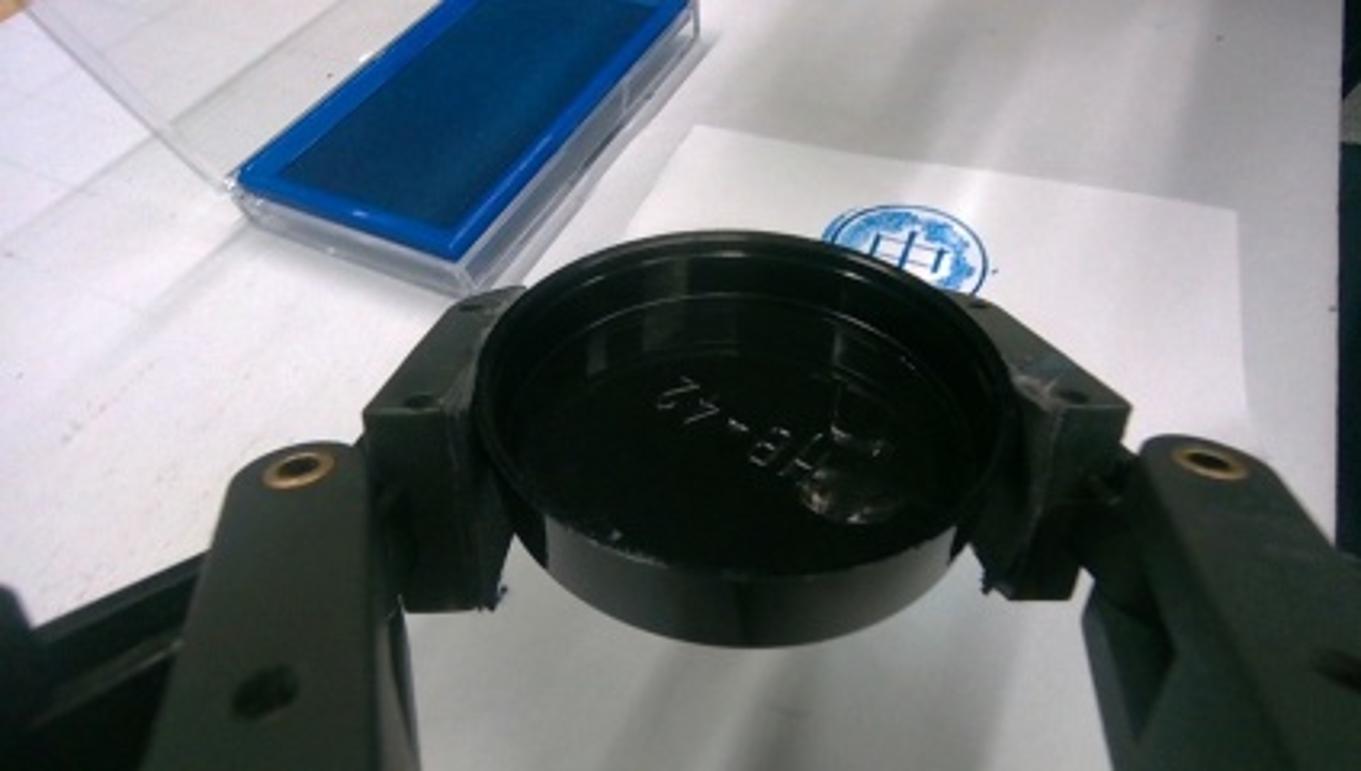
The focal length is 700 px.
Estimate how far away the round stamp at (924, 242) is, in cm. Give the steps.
True span ≈ 3.8 cm
Opposite edges: (853, 212), (986, 268)
Span in the image = √((986 − 853)² + (268 − 212)²) = 144 px
Depth = focal length × true span / span in the image = 700 × 3.8 / 144 = 18.5 cm
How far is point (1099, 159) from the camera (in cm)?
19.4
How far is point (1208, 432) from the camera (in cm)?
14.4
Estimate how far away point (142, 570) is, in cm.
14.9
